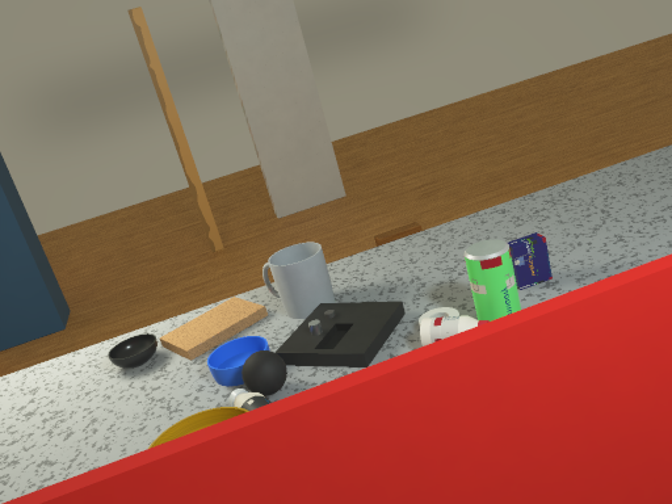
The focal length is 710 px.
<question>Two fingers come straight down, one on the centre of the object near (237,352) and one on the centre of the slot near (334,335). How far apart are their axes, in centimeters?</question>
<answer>15.9 cm.</answer>
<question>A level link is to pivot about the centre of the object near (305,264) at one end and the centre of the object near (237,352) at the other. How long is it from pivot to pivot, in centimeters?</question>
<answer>20.9 cm.</answer>
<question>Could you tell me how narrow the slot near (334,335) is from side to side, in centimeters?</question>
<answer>3.5 cm.</answer>
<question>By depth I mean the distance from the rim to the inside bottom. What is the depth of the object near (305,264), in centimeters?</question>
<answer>10.3 cm.</answer>
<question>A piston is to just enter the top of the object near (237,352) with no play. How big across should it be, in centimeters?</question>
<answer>9.6 cm.</answer>
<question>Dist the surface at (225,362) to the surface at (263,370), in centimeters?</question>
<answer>17.6 cm.</answer>
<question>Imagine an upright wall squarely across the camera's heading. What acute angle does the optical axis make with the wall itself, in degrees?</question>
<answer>70°.</answer>
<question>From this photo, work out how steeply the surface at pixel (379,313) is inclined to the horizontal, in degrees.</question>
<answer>0°.</answer>
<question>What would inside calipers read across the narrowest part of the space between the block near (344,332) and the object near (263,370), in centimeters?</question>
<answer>3.8 cm.</answer>
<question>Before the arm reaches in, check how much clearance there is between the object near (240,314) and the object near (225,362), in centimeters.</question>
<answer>7.4 cm.</answer>
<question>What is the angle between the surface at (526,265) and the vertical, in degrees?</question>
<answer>0°.</answer>
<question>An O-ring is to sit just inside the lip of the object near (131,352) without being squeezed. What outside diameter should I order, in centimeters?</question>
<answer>8.4 cm.</answer>
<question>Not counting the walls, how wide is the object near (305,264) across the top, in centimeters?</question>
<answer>9.5 cm.</answer>
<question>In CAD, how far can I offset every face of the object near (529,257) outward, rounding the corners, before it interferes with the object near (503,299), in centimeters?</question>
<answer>6.3 cm.</answer>
